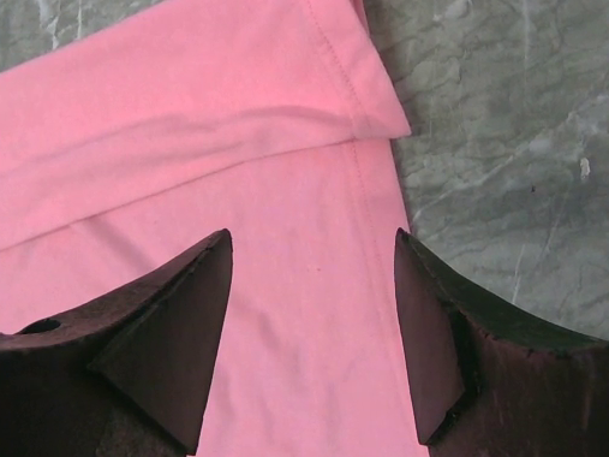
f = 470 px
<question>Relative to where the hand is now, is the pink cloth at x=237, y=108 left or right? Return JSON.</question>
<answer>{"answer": "left"}</answer>
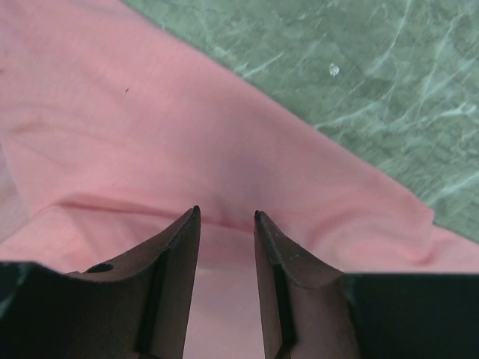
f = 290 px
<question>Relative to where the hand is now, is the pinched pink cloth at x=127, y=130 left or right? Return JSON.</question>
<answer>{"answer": "left"}</answer>
